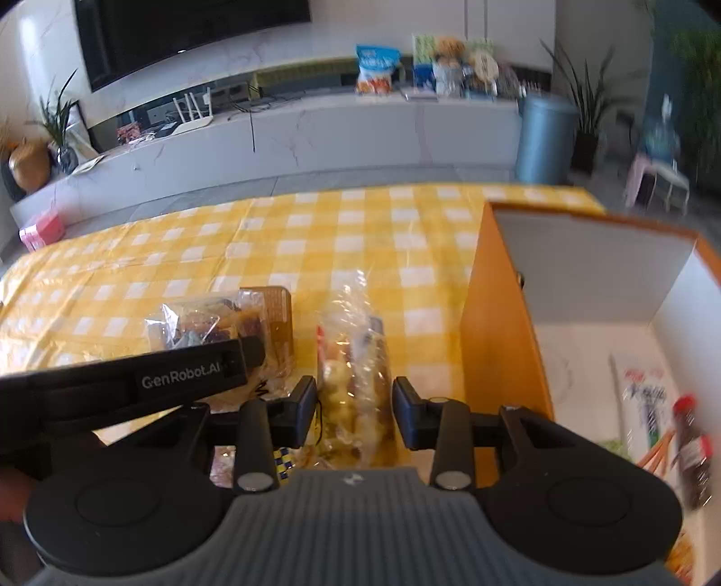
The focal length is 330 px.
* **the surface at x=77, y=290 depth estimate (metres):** 0.36
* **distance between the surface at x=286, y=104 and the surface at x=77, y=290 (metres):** 1.30
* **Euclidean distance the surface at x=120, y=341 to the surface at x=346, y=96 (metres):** 1.45
